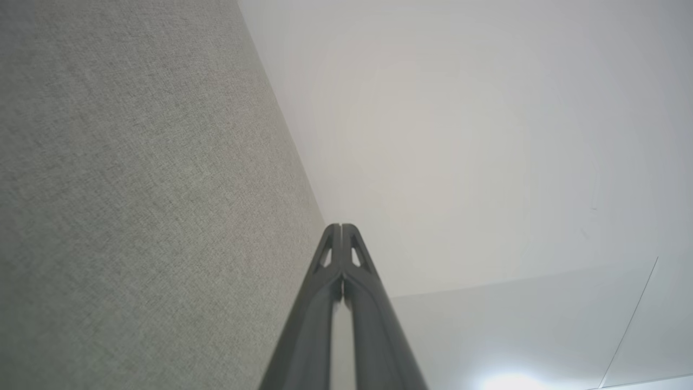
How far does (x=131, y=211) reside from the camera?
0.502 feet

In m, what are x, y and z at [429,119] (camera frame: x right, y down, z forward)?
(0.172, -0.137, 0.538)

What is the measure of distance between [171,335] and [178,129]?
140mm

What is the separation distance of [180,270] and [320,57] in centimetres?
45.7

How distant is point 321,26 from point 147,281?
0.486 m

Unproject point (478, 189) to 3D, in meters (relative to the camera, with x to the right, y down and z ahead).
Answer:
(0.303, 0.006, 0.599)

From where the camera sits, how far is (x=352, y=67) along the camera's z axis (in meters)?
0.511

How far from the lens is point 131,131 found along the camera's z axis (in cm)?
16.1

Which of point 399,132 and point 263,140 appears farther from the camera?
point 399,132

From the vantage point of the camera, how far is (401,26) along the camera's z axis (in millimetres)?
462

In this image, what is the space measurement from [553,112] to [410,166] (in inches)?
11.18

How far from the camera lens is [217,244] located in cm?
21.1

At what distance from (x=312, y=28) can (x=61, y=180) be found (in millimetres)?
470

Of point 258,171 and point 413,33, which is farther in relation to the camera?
point 413,33

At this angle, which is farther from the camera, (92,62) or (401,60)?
(401,60)

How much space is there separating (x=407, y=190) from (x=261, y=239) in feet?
1.428

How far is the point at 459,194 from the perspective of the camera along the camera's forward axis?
614mm

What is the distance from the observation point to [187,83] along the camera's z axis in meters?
0.215

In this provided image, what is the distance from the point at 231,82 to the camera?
0.280 m

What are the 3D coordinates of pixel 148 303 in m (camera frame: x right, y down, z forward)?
(-0.116, 0.069, 0.153)

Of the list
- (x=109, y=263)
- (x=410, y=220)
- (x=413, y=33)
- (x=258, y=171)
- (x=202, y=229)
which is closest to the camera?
(x=109, y=263)

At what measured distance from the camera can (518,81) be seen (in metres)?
0.468

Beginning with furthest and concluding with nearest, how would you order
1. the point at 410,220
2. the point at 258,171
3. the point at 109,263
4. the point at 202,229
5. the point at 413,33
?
the point at 410,220, the point at 413,33, the point at 258,171, the point at 202,229, the point at 109,263
